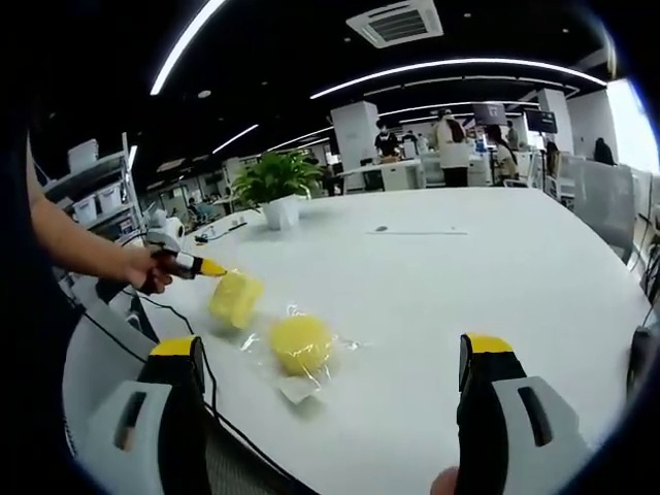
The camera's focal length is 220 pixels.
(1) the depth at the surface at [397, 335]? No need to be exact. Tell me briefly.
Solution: The surface at [397, 335] appears at a camera distance of 26 centimetres.
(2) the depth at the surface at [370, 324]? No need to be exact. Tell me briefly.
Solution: The surface at [370, 324] appears at a camera distance of 29 centimetres.
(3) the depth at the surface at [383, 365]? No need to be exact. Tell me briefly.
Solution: The surface at [383, 365] appears at a camera distance of 22 centimetres.
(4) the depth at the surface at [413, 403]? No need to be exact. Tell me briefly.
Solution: The surface at [413, 403] appears at a camera distance of 16 centimetres.
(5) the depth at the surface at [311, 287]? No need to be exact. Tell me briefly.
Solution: The surface at [311, 287] appears at a camera distance of 42 centimetres.
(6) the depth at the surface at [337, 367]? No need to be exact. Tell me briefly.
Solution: The surface at [337, 367] appears at a camera distance of 23 centimetres.
